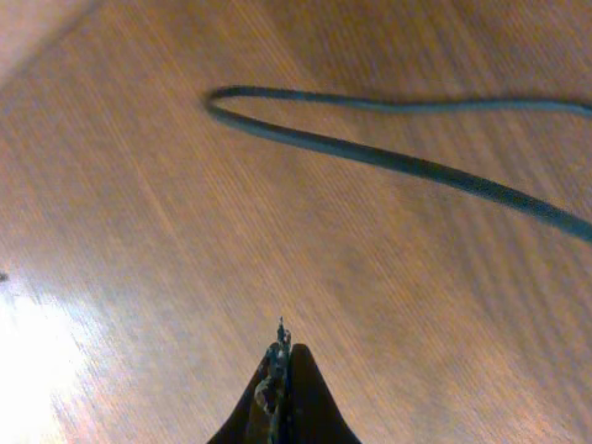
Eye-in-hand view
**Question:** Distance of point (183, 110) from camera < 8.4 cm?
**Answer:** no

**Question:** In this image, which is closer: point (554, 381) or point (183, 36)?
**Answer:** point (554, 381)

**Question:** What depth does the camera see point (64, 289) at?
**Answer:** 20.3 cm

**Question:** Point (156, 19) is how far from the camera?
**Answer:** 19.9 cm

**Question:** From where this photo was taken, how far away is point (173, 127)?
**Answer:** 19.5 cm

**Question:** Is point (107, 186) at less than 40 cm from the camera?
**Answer:** yes

